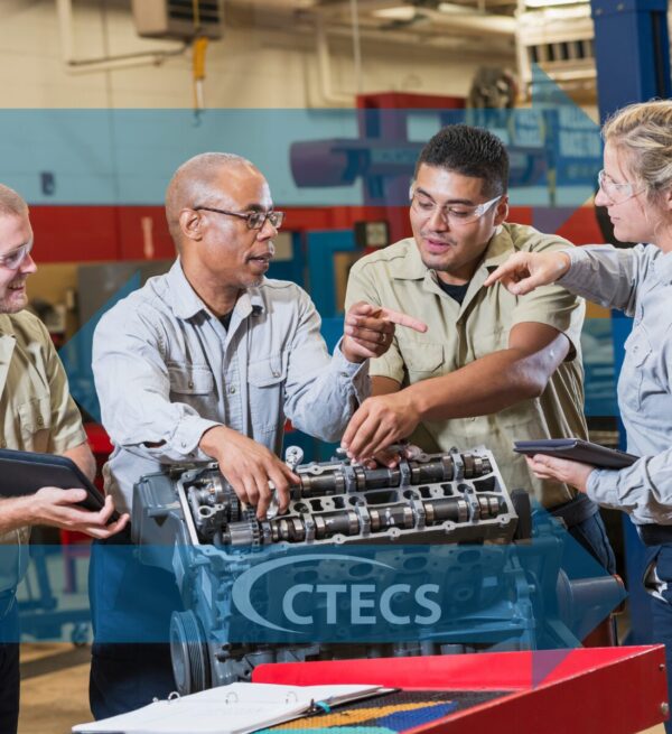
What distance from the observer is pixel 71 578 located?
5547mm

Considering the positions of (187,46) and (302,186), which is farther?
(187,46)

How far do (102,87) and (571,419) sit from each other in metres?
6.34

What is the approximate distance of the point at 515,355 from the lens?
2.29 metres

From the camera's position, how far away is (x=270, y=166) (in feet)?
29.5

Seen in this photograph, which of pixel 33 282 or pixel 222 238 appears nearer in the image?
pixel 222 238

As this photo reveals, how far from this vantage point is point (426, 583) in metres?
1.94

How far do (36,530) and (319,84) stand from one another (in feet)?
16.9

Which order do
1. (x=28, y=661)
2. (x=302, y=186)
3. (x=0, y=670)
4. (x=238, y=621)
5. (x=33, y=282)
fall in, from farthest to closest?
(x=33, y=282) > (x=302, y=186) > (x=28, y=661) > (x=0, y=670) > (x=238, y=621)

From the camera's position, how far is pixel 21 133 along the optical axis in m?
7.55

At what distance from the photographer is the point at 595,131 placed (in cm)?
521

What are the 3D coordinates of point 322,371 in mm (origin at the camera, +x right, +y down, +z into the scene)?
(-25, 8, 2223)

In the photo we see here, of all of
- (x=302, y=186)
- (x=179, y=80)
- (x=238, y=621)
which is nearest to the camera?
(x=238, y=621)

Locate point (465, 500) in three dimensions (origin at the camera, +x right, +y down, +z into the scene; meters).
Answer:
(0.21, 0.21, 1.95)

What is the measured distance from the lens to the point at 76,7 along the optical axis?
7.97 meters

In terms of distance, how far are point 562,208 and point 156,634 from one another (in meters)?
3.58

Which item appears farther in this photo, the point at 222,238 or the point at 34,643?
the point at 34,643

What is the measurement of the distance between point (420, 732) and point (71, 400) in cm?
112

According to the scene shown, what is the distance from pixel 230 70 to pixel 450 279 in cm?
690

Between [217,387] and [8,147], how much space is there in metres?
5.54

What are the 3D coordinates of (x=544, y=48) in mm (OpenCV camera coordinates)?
(1355, -2063, 7945)

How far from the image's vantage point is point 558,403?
246 centimetres

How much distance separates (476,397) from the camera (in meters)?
2.26
